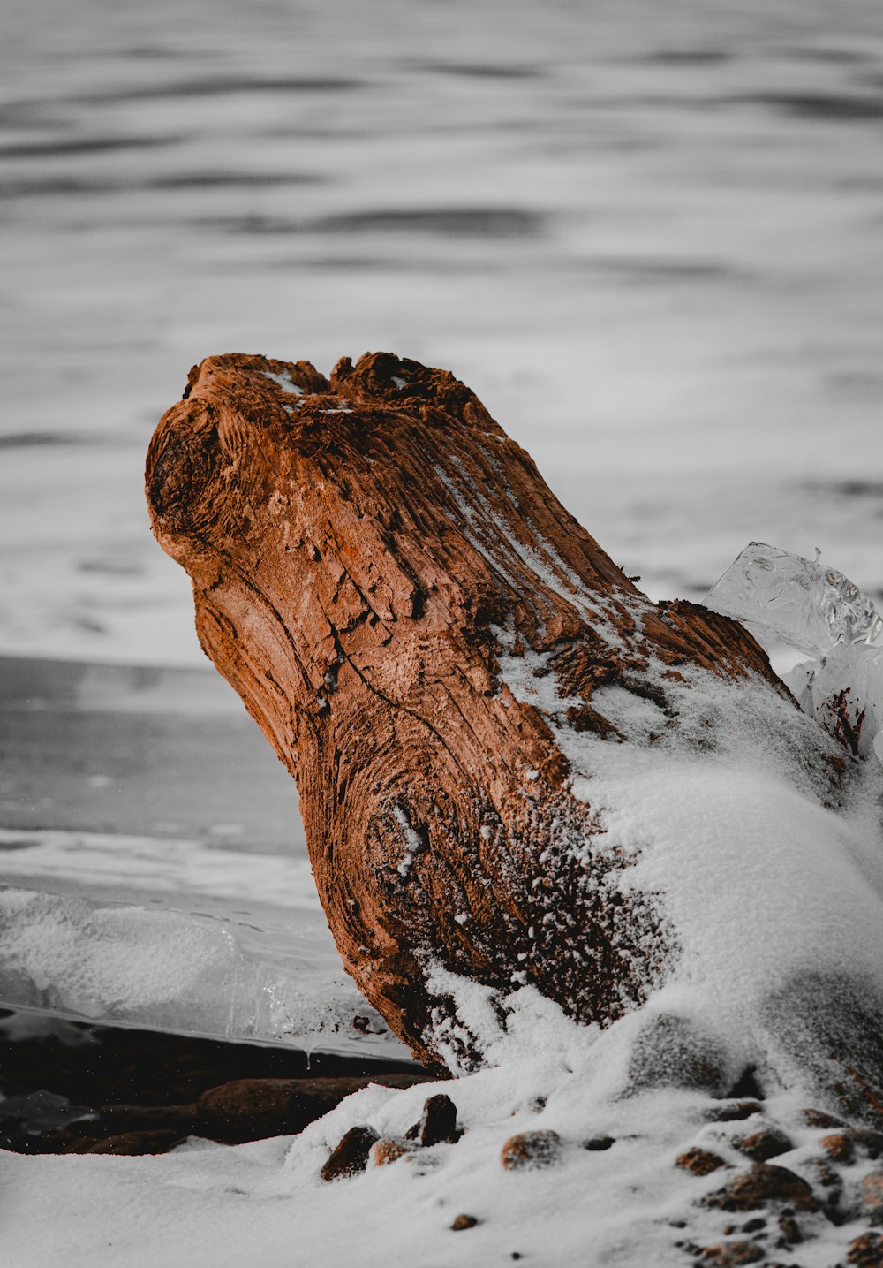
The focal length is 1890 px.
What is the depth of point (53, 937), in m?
1.932
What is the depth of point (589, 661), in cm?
147.8
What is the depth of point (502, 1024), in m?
1.362
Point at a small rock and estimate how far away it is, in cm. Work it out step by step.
Pixel: (277, 1104)
Edge pixels: (199, 1119), (425, 1077)
Span in the image = sqrt((425 - 199)^2 + (1119 - 1077)^2) = 230 px
Physical span ≈ 19.9 cm
Distance = focal length * physical span / span in the image = 1890 * 19.9 / 230 = 163.5 cm
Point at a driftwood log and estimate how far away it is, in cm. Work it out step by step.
Pixel: (416, 673)
Edge pixels: (264, 359), (603, 1019)
Span in the image = sqrt((603 - 264)^2 + (1019 - 359)^2) = 742 px
Physical span ≈ 59.2 cm
Distance = focal length * physical span / span in the image = 1890 * 59.2 / 742 = 150.8 cm
